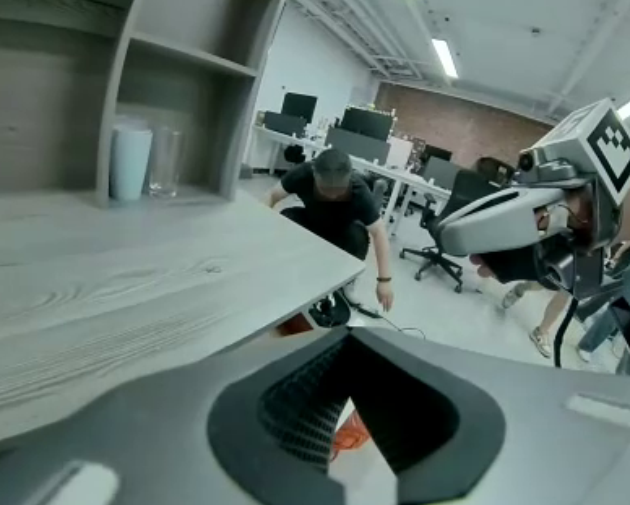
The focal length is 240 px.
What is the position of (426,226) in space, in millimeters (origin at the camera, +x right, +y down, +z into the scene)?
(981, -212, 2015)

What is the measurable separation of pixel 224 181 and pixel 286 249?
25.7 centimetres

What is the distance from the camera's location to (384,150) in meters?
2.287

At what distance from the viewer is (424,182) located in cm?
205.3

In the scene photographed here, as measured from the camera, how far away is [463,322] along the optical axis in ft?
5.114

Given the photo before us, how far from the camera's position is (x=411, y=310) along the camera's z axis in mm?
1585

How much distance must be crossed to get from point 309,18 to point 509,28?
3030mm

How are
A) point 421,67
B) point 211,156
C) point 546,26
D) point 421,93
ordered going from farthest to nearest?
point 421,93 > point 421,67 > point 546,26 > point 211,156

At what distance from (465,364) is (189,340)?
0.733 ft

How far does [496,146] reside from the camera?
369.8 centimetres

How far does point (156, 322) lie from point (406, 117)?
5.634m

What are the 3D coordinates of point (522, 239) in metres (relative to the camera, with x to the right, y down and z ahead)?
(0.157, -0.004, 0.149)

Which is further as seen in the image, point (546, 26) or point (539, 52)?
point (539, 52)

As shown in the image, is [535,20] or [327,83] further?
[327,83]

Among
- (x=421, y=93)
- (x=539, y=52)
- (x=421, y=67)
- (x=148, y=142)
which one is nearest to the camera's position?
(x=148, y=142)

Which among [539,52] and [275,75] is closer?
[539,52]

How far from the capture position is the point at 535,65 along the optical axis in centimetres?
197.5

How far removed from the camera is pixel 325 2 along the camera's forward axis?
8.423 feet

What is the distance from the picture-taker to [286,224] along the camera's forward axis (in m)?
0.509

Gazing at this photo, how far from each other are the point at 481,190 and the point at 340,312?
4.376 ft

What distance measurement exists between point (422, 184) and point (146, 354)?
7.482 ft

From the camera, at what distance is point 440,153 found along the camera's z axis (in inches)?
162.02

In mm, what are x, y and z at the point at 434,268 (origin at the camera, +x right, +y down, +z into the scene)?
(1159, 187, 2239)
